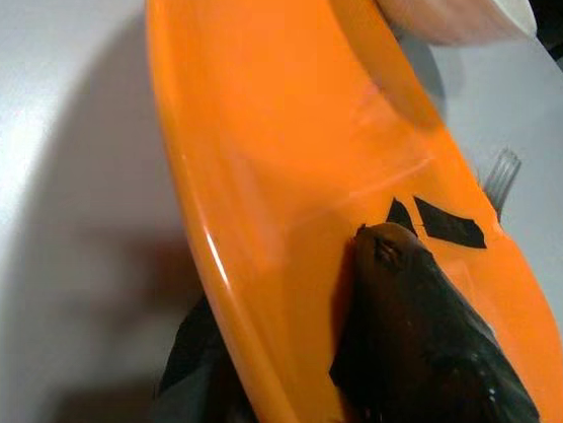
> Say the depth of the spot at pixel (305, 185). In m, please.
0.106
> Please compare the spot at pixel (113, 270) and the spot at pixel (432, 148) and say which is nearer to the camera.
spot at pixel (113, 270)
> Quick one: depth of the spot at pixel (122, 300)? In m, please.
0.088
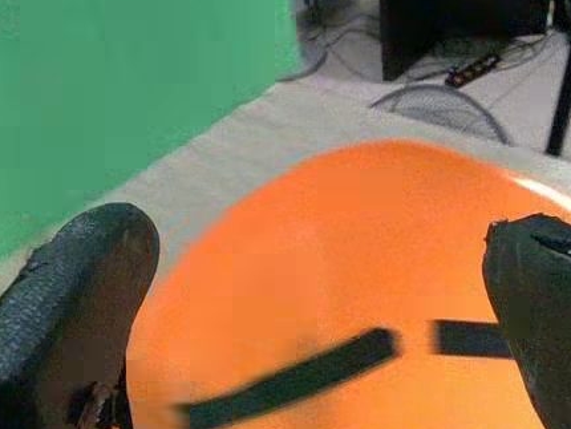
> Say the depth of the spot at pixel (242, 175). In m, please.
0.357
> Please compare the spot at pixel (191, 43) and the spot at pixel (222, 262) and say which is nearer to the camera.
spot at pixel (222, 262)
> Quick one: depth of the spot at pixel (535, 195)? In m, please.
0.274
